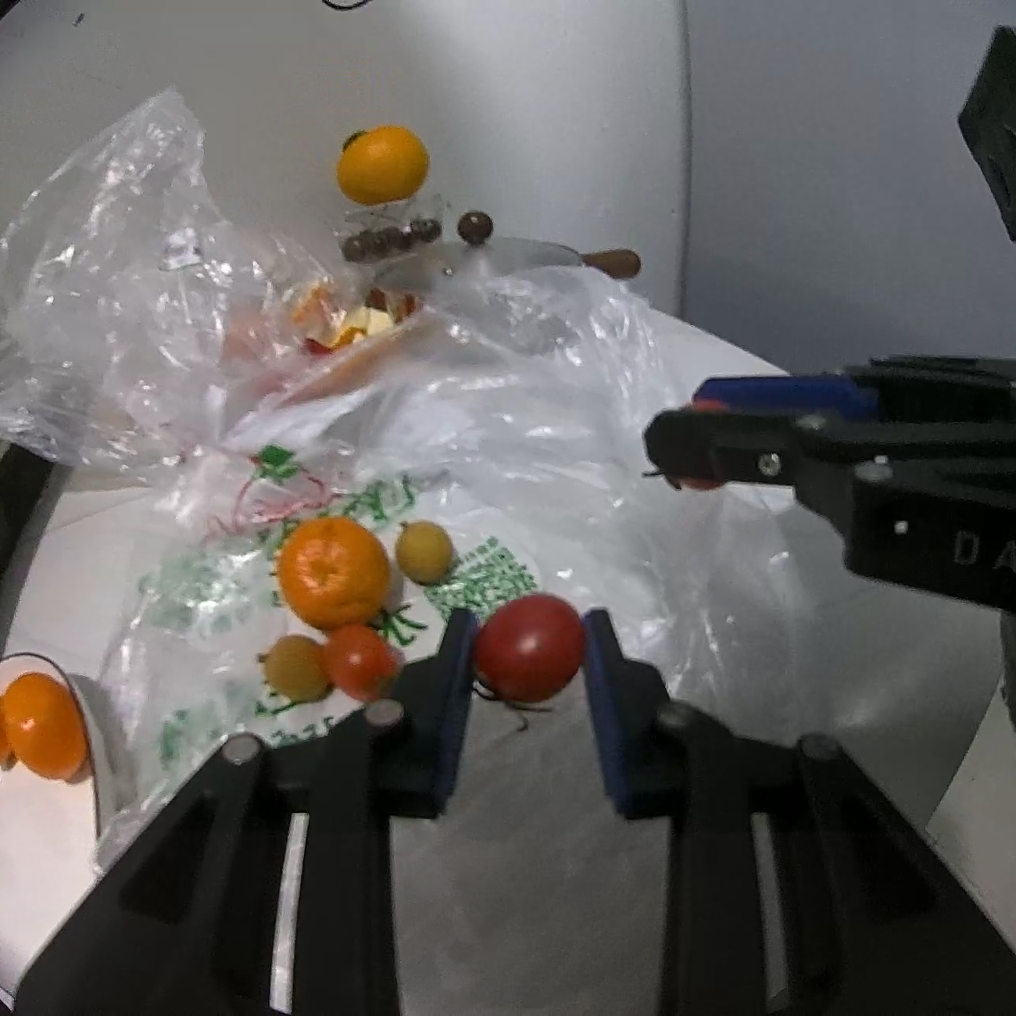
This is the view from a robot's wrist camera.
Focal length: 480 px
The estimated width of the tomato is three centimetres.
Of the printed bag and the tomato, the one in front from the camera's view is the tomato.
